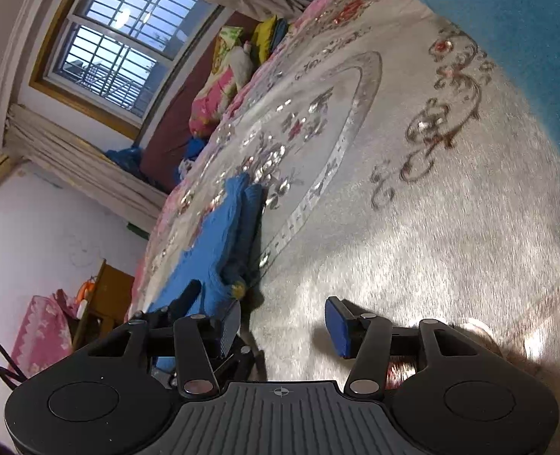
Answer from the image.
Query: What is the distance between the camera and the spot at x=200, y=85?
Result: It's 1844 mm away.
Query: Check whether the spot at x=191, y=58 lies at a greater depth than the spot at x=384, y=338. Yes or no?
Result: Yes
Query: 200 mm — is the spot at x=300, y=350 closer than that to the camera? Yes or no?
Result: Yes
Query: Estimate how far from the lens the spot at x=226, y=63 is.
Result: Around 1566 mm.
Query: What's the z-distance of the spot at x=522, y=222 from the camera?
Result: I'd estimate 92 mm.
